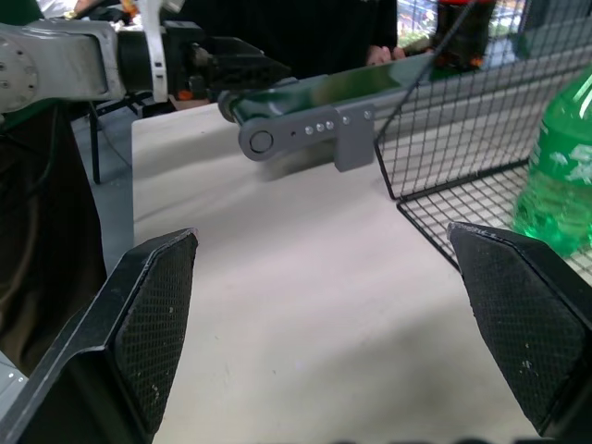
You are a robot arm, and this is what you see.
The real-world distance between the point at (274, 130) and the point at (252, 409) is approximately 224 millimeters.
The distance from the camera to the point at (503, 172) is 357 millimeters.
Judging by eye, the point at (540, 295) is 66 millimeters from the camera.
The point at (274, 130) is at a depth of 328 millimeters.
The distance of the point at (549, 376) from the point at (140, 376) is about 73 millimeters.
When the point at (252, 409) and the point at (549, 376) are compared by distance to the camera, the closer is the point at (549, 376).
The point at (260, 175) lies at roughly 390 millimeters from the camera.
